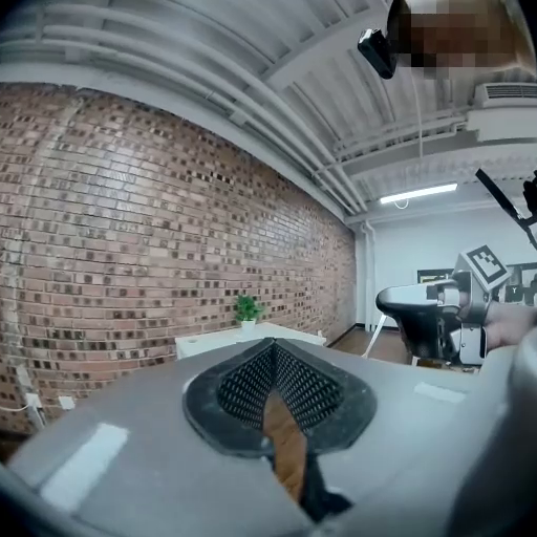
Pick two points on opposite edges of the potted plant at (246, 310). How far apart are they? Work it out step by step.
Physical span ≈ 19.8 cm
Opposite edges: (240, 322), (253, 298)
Span in the image = √((253 − 240)² + (322 − 298)²) = 27 px
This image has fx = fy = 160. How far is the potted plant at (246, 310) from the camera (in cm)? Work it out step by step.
Distance = focal length × physical span / span in the image = 160 × 19.8 / 27 = 117.3 cm
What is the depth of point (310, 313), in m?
1.984
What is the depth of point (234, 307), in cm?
119.4
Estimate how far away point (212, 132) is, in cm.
106.7
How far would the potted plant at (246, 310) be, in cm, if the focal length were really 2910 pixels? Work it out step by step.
Distance = focal length × physical span / span in the image = 2910 × 19.8 / 27 = 2134.0 cm
